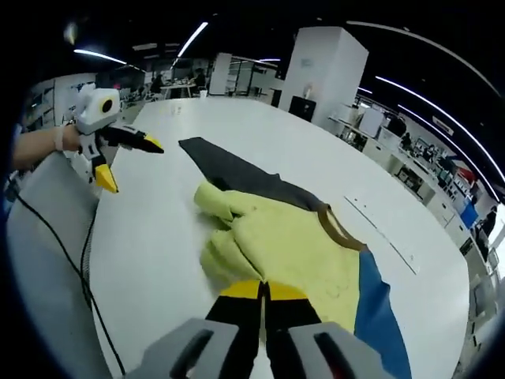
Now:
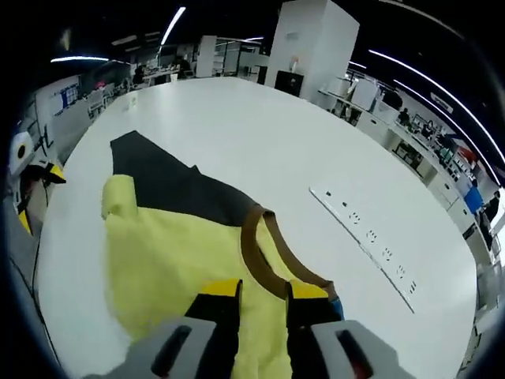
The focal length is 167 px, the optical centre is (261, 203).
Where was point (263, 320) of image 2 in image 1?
[341, 258]
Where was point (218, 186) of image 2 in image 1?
[296, 189]
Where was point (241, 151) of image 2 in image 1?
[298, 169]
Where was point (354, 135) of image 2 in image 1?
[365, 161]
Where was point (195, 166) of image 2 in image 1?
[277, 174]
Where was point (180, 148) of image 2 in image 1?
[253, 160]
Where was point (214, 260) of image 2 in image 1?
[309, 227]
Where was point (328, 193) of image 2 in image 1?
[355, 199]
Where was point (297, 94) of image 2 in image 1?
[310, 119]
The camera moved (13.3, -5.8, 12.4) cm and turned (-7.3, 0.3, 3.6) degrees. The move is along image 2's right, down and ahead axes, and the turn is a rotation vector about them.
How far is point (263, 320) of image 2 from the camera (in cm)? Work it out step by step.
Same point in image 1: (341, 258)
Lens distortion: too large to triangulate
Depth by eye ≈ 12.7 cm
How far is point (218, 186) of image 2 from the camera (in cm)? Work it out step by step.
Same point in image 1: (296, 189)
Lens distortion: small
With the camera's turn undone = (296, 189) rotated by (7.3, -0.3, -3.6) degrees = (294, 165)
Parallax in x = 294 − 218 = 76 px
Pixels from centre = 294 − 261 = 33 px
Depth = (focal length × move right − pixels from centre × move ahead) ÷ parallax = (167 × 13.3 − 33 × 12.4) ÷ 76 = (2221.1 − 409.2) ÷ 76 = 1811.9 ÷ 76 = 23.8 cm
